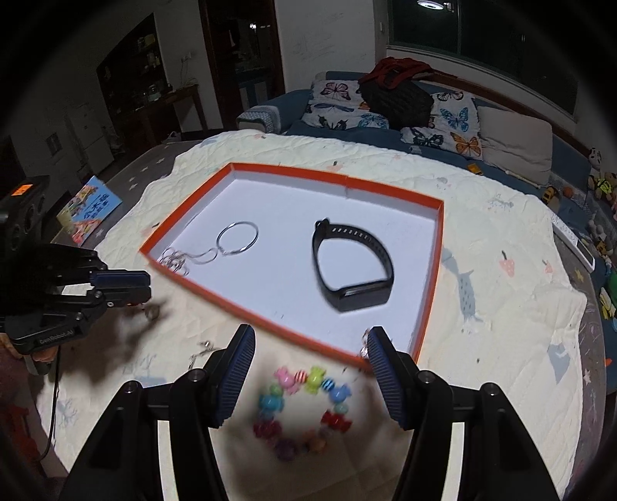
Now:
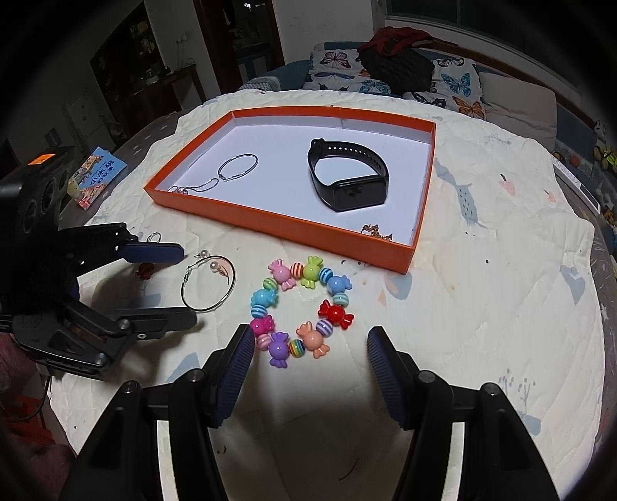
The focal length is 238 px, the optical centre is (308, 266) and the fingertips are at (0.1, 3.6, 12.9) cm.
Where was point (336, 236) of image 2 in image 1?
[341, 355]
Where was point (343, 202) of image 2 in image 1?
[346, 304]
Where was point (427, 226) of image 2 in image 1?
[427, 328]
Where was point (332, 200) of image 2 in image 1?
[336, 301]
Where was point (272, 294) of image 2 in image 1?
[279, 401]
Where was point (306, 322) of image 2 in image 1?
[310, 429]
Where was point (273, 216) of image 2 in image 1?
[277, 327]
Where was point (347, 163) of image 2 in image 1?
[351, 249]
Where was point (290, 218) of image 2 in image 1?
[295, 334]
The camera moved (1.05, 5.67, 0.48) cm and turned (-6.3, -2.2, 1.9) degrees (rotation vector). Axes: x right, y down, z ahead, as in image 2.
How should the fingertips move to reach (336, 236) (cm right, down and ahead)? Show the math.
In image 1: (341, 355)
Lens distortion: small
With the camera's turn undone = (341, 355) rotated by (6.3, 2.2, -1.9) degrees = (352, 325)
Disparity in y = 325 - 236 = 89 px
Pixels from centre = 325 - 266 = 59 px
Depth = (focal length * move down - pixels from centre * move ahead) / disparity = (238 * 5.67 - 59 * 0.48) / 89 = (1349.46 - 28.32) / 89 = 1321.14 / 89 = 14.8 cm
Right of the camera = (x - centre x) * depth / focal length = (336 - 308) * 14.8 / 238 = 1.7 cm
Down from the camera = (y - centre y) * depth / focal length = (236 - 266) * 14.8 / 238 = -1.9 cm
Offset = (right, down, depth) - fingertips = (1.7, -1.9, 14.8) - (0.1, 3.6, 12.9) = (1.6, -5.5, 1.9) cm
Between the fingers? no
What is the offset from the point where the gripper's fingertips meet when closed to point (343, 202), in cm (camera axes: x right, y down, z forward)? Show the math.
In image 1: (346, 304)
Lens distortion: small
With the camera's turn undone = (346, 304) rotated by (6.3, 2.2, -1.9) degrees = (356, 276)
Disparity in y = 276 - 202 = 74 px
Pixels from centre = 276 - 266 = 10 px
Depth = (focal length * move down - pixels from centre * move ahead) / disparity = (238 * 5.67 - 10 * 0.48) / 74 = (1349.46 - 4.8) / 74 = 1344.66 / 74 = 18.2 cm
Right of the camera = (x - centre x) * depth / focal length = (343 - 308) * 18.2 / 238 = 2.7 cm
Down from the camera = (y - centre y) * depth / focal length = (202 - 266) * 18.2 / 238 = -4.9 cm
Offset = (right, down, depth) - fingertips = (2.7, -4.9, 18.2) - (0.1, 3.6, 12.9) = (2.6, -8.5, 5.3) cm
Between the fingers? no
